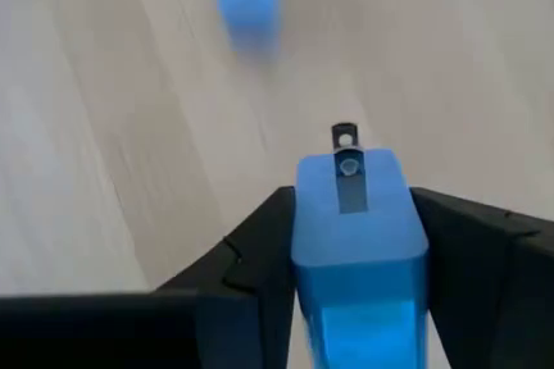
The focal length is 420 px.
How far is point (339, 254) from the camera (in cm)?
7.8
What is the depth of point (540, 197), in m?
0.237
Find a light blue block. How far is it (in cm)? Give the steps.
Pixel: (360, 249)
Edge pixels: (293, 259), (425, 259)
Apparent size = 425 − 293 = 132 px
Physical size ≈ 2.5 cm
Distance = focal length × physical size / apparent size = 420 × 2.5 / 132 = 8.0 cm
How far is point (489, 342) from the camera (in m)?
0.065
